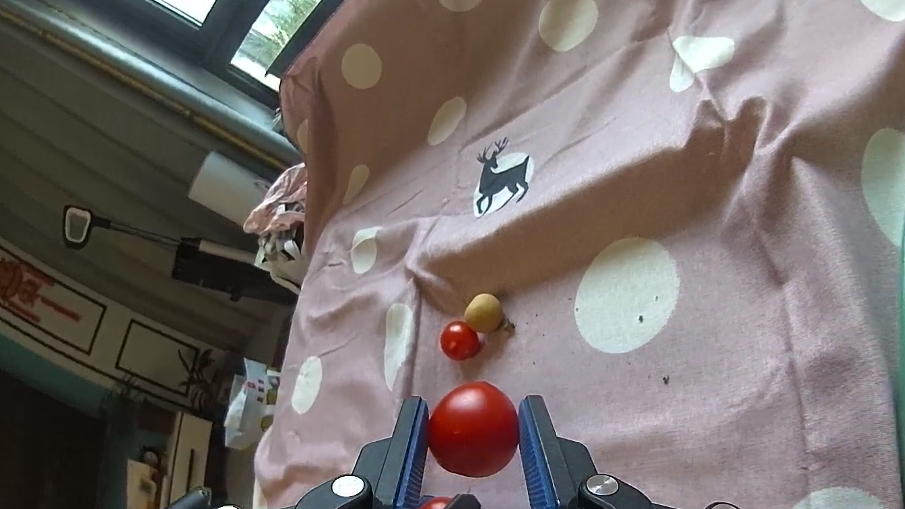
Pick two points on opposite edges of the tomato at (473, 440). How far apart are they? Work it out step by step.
Actual span ≈ 2.9 cm
Edges: (473, 383), (473, 477)
Span in the image = 477 - 383 = 94 px
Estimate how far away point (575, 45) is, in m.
0.332
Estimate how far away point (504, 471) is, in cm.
23.3
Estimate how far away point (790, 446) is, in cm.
12.0
